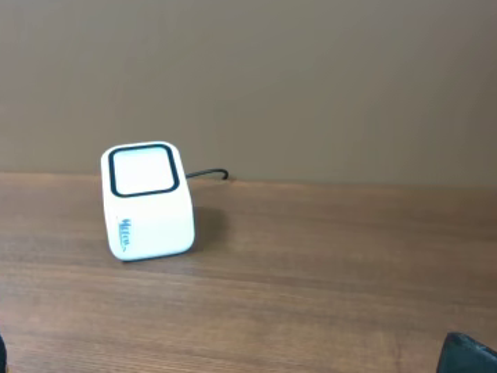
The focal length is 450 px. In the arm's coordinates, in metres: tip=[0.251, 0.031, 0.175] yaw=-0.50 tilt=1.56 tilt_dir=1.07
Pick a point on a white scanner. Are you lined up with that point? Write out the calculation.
White scanner: pixel (147, 198)
Where the gripper would land, going straight down: below the image
Gap right in the image ≈ -0.081 m
Gap up in the image ≈ 0.349 m
Image right, in the arm's axes = (cos(yaw), sin(yaw)) = (cos(-0.50), sin(-0.50)) = (0.878, -0.479)
Image up, in the arm's axes = (-sin(yaw), cos(yaw)) = (0.479, 0.878)
Move = gap right · image right + gap up · image up = -0.081 · (0.878, -0.479) + 0.349 · (0.479, 0.878) = (0.096, 0.345) m
Target = tip + move = (0.251, 0.031) + (0.096, 0.345) = (0.347, 0.376) m
Length of the move = √(0.096² + 0.345²) = 0.358 m
Lined up (within 0.02 m)? 0.358 ≥ 0.02, so no
